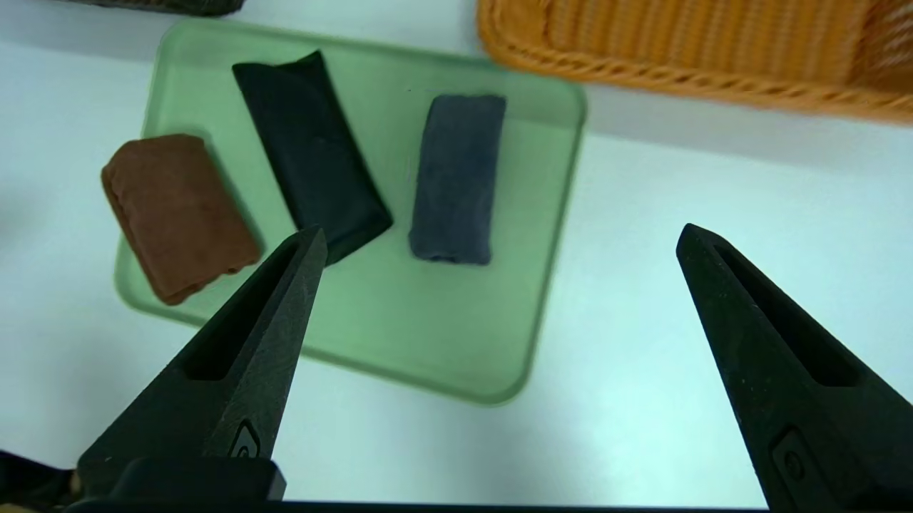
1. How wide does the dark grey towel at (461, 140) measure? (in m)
0.055m
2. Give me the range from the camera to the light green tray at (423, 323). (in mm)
385mm
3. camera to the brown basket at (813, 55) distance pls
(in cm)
33.6cm
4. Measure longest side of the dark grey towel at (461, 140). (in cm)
12.2cm
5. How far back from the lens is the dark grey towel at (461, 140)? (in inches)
13.1in
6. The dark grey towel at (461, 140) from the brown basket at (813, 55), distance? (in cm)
26.6cm
